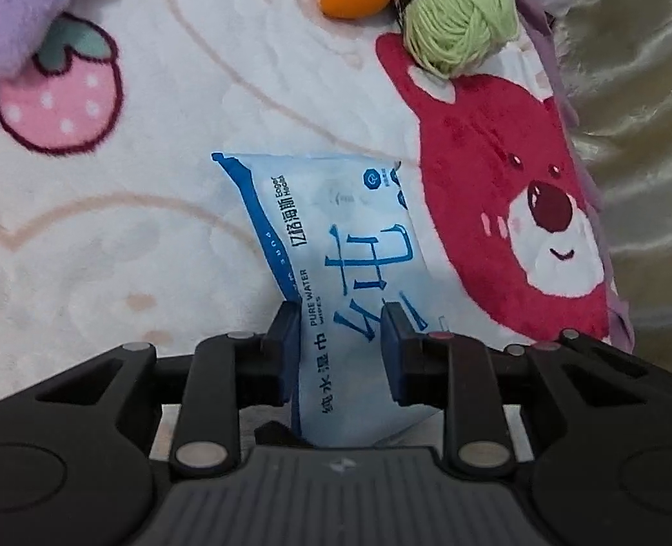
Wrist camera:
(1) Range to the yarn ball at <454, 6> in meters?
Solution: ~0.25 meters
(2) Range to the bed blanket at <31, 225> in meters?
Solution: ~0.16 meters
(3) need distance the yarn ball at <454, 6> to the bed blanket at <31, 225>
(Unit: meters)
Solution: ~0.25 meters
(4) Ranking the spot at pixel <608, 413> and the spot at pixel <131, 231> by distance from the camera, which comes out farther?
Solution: The spot at pixel <131, 231>
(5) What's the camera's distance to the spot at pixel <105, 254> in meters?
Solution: ~0.17 meters
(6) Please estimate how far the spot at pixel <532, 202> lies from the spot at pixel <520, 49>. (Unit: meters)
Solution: ~0.15 meters
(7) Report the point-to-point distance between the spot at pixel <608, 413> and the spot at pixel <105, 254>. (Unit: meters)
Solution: ~0.17 meters
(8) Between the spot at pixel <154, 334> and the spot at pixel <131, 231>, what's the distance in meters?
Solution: ~0.04 meters
